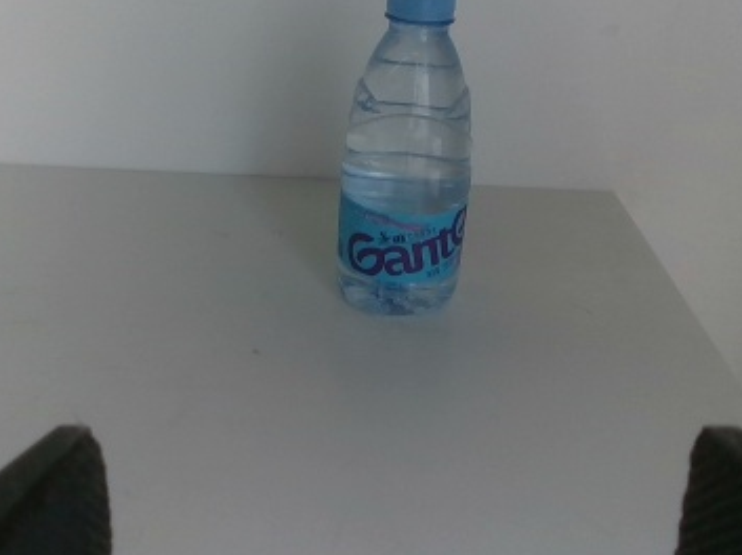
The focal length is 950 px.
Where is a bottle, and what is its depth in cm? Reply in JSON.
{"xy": [408, 133], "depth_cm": 47.1}
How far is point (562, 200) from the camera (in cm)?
67.2
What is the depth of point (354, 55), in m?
0.629
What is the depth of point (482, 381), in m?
0.464
